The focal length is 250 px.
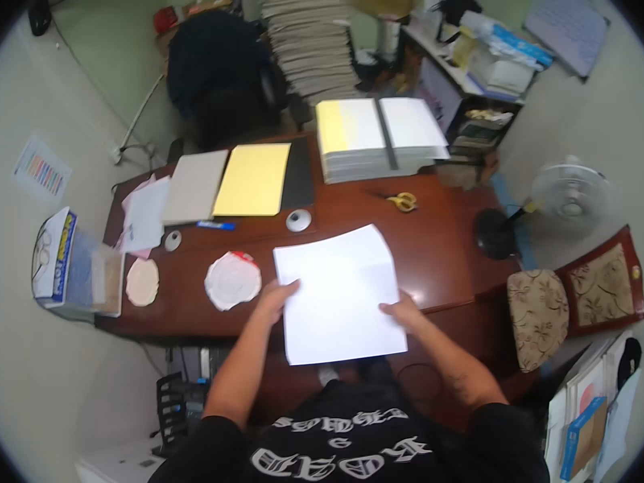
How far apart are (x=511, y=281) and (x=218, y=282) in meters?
1.164

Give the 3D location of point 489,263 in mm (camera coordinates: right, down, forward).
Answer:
(1092, 135, 1332)

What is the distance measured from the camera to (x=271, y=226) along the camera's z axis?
72.3cm

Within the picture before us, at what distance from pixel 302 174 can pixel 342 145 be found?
0.204 meters

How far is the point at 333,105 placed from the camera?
657 mm

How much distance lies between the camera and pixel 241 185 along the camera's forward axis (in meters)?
0.764

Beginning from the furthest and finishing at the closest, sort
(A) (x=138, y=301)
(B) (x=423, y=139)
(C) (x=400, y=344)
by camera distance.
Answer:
(A) (x=138, y=301) → (B) (x=423, y=139) → (C) (x=400, y=344)

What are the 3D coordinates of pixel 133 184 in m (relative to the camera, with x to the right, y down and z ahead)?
(-0.835, -0.258, 0.843)

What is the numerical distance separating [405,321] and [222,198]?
651mm

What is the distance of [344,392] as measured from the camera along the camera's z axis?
1.623ft

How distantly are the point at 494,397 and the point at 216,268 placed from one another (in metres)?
0.736

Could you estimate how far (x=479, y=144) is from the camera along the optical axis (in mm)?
1356

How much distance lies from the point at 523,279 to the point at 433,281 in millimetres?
641

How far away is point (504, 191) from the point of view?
4.313 ft

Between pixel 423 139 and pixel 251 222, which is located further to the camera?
pixel 251 222

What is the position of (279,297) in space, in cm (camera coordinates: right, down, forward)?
(-9.4, 12.4, 53.4)

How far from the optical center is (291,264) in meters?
0.622

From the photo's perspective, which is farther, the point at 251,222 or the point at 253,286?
the point at 251,222

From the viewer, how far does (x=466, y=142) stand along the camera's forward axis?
1.384m

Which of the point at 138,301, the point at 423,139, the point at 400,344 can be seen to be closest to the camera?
the point at 400,344

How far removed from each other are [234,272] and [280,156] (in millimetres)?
416

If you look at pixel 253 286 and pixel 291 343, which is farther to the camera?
pixel 253 286

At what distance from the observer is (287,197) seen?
2.435 feet
